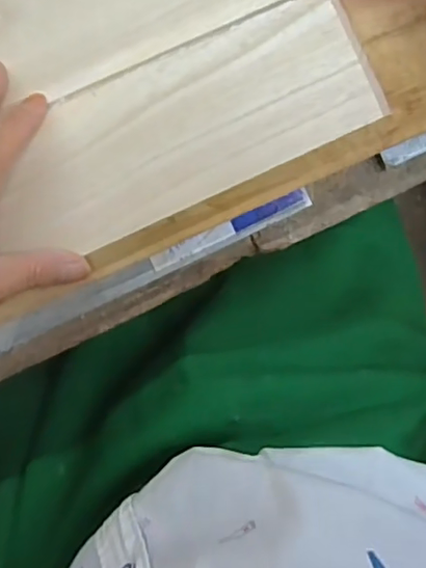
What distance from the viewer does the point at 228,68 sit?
0.34 m

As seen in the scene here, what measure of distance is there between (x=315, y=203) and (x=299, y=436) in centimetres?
15.4

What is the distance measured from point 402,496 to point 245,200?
196mm

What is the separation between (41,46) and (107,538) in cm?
26.6

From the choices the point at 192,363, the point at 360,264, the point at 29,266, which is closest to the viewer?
the point at 29,266

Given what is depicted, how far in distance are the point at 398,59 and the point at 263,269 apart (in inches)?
7.47

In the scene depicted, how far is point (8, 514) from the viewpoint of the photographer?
45.0cm

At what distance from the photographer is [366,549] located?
24.7cm

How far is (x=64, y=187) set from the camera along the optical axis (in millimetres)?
344

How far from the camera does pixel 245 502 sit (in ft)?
0.94

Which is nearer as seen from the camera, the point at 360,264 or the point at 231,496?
the point at 231,496

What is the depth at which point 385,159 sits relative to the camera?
35.4cm

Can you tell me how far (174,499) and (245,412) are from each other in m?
0.11

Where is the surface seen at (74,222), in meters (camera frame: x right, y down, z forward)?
(-0.077, -0.037, 0.347)

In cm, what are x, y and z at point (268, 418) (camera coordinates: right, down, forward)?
(3.9, 8.7, 40.6)

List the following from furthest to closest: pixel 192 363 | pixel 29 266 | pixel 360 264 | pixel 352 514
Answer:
pixel 360 264 > pixel 192 363 > pixel 29 266 > pixel 352 514

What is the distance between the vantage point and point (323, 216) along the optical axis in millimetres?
368

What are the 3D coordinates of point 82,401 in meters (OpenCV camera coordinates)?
(-0.093, 0.083, 0.465)

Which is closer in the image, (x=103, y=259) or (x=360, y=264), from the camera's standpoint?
(x=103, y=259)

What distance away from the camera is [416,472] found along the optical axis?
359 mm

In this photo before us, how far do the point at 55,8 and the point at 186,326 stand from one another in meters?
0.23

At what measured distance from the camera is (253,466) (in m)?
0.30

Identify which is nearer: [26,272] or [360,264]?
[26,272]
